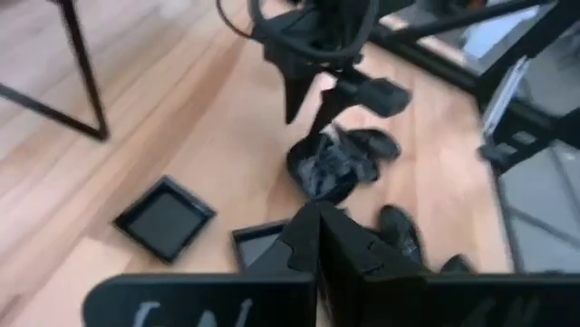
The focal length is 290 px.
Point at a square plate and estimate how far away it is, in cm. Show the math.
Location: (168, 216)
Edge pixels: (141, 245), (186, 191)
Apparent span = sqrt((186 - 141)^2 + (245 - 191)^2) = 70 px
True span: about 6.0 cm
Depth = focal length * true span / apparent span = 290 * 6.0 / 70 = 24.9 cm
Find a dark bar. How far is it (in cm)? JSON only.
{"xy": [73, 33], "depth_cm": 19.8}
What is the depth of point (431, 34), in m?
0.56
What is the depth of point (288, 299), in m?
0.04
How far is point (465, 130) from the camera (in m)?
0.54
